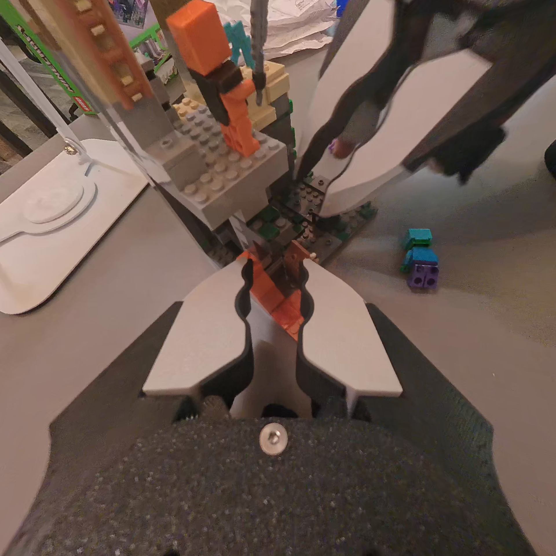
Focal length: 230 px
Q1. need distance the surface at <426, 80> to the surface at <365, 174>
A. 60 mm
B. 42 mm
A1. B. 42 mm

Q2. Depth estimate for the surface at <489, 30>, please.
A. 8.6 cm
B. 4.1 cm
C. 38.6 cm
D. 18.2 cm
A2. A. 8.6 cm

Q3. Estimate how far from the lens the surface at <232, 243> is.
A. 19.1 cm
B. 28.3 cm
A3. A. 19.1 cm

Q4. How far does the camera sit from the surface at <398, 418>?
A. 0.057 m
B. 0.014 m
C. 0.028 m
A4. A. 0.057 m

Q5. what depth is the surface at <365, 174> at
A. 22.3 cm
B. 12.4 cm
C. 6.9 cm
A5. B. 12.4 cm

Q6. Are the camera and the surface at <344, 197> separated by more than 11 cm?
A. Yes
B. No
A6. A. Yes

